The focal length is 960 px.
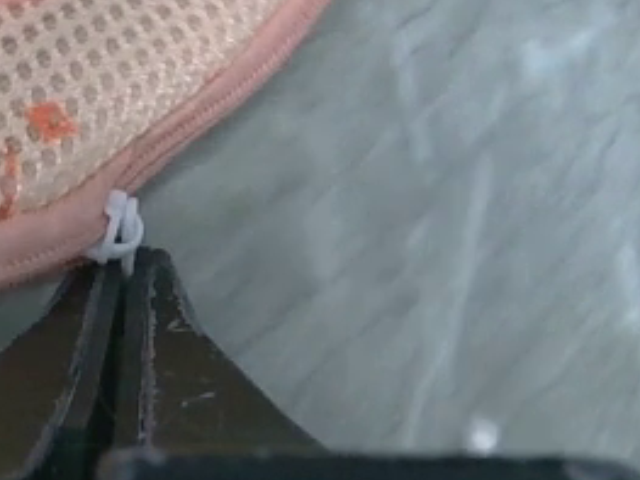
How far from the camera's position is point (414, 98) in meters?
0.190

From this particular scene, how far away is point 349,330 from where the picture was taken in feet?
0.578

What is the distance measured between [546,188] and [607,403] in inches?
1.76

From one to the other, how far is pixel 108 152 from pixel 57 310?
0.87 inches

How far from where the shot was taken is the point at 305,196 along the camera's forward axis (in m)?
0.174

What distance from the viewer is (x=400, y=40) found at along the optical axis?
190 mm

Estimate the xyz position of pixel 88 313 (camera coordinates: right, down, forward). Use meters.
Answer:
(-0.027, 0.008, 0.109)

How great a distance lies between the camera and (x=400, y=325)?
182 millimetres

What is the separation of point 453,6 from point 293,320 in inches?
2.96

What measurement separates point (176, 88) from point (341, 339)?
6.6cm

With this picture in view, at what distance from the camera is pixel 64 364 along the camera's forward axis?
94 mm

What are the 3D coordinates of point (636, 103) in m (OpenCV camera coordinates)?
(0.069, -0.031, 0.222)

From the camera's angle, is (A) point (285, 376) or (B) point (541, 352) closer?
(A) point (285, 376)

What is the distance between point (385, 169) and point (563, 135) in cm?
4.7

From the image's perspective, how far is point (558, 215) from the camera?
0.206 m

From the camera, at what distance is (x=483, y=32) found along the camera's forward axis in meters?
0.201

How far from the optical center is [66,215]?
0.118 meters

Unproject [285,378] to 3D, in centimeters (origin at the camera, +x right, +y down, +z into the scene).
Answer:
(-0.6, 2.4, 16.8)

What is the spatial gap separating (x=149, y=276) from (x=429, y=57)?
3.56 inches
